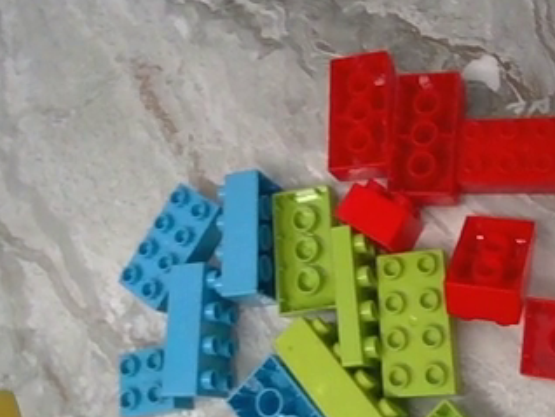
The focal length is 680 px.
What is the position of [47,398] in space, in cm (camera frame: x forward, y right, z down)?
(40.0, -12.9, 10.6)

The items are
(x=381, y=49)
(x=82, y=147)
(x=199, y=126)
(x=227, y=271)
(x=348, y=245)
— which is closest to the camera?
(x=348, y=245)

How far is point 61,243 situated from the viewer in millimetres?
429

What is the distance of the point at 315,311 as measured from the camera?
0.333m

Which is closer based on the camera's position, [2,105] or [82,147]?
[82,147]

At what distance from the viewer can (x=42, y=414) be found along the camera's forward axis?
0.398 m

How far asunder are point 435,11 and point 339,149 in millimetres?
99

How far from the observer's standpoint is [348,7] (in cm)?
39.2

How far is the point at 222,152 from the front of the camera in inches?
15.69

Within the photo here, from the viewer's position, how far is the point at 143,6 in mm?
462

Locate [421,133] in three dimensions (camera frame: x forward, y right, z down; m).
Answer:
(0.330, 0.071, -0.037)

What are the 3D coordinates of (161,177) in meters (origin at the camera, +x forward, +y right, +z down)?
(0.413, -0.069, -0.019)

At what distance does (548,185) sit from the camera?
300mm

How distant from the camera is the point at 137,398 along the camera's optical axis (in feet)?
1.148

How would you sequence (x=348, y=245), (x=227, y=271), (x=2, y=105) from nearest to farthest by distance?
(x=348, y=245), (x=227, y=271), (x=2, y=105)

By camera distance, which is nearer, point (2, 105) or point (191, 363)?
point (191, 363)

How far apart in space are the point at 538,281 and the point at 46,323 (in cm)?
27.9

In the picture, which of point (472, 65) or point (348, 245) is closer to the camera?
point (348, 245)

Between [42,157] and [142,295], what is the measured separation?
5.87 inches

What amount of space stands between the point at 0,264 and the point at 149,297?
13.7 cm

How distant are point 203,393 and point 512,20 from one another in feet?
0.802

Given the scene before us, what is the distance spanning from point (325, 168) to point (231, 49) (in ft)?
0.352

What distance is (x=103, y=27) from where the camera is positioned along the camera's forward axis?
1.548 ft
